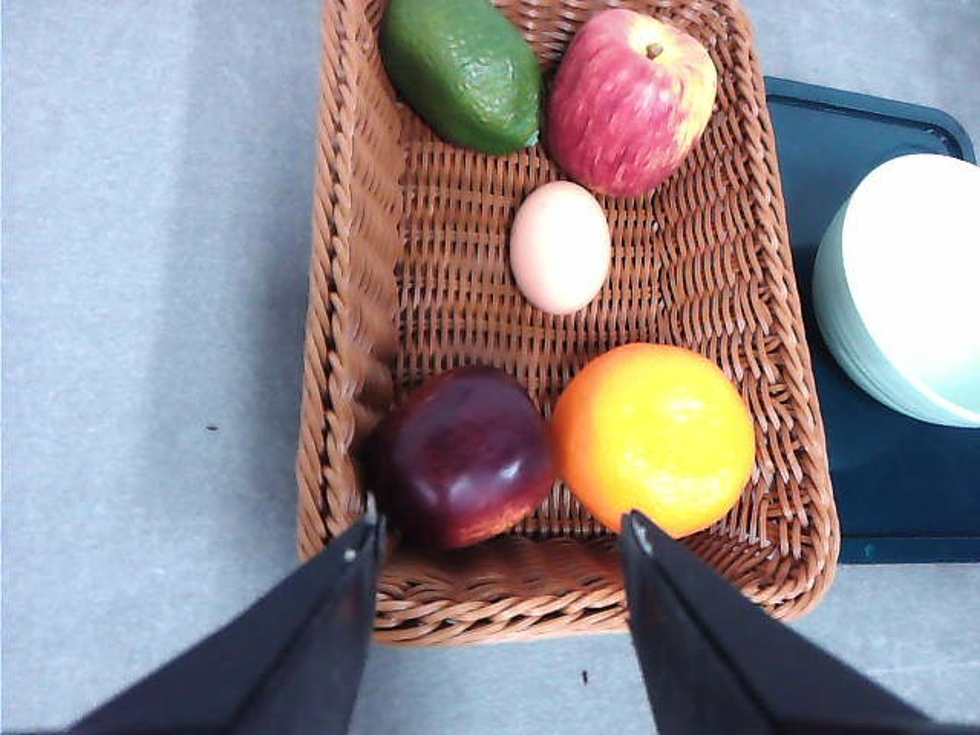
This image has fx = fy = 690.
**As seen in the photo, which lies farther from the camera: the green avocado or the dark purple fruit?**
The green avocado.

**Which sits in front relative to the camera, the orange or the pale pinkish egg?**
The orange.

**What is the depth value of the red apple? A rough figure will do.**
~0.28 meters.

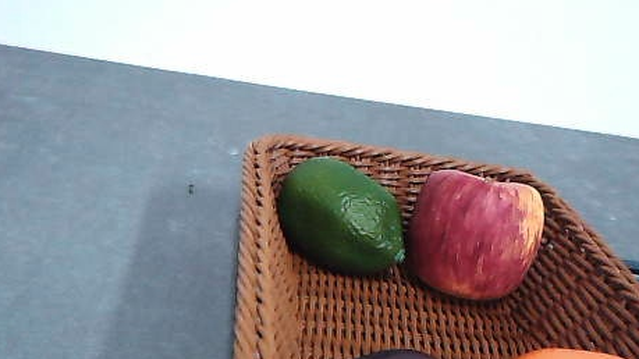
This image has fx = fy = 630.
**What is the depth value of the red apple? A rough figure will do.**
~0.33 meters.

